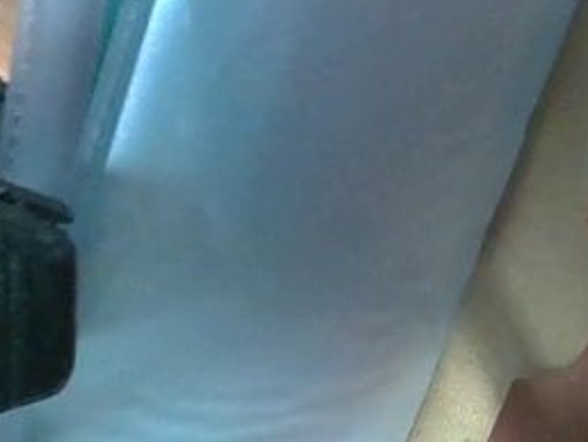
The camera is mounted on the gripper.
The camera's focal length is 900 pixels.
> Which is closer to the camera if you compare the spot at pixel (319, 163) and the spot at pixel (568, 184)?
spot at pixel (319, 163)
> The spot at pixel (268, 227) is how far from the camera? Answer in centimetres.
9.2
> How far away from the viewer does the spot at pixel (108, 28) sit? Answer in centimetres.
7.9
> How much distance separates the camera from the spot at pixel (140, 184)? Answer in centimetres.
8.2
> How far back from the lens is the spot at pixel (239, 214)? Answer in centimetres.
8.9
